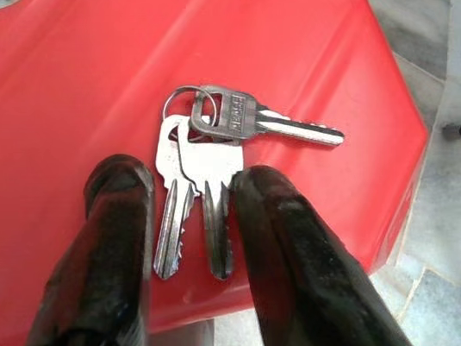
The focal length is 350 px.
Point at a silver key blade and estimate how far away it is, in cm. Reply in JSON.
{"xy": [182, 192], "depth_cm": 10.4}
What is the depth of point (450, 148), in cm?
60.5
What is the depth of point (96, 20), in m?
0.13
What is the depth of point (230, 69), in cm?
12.1
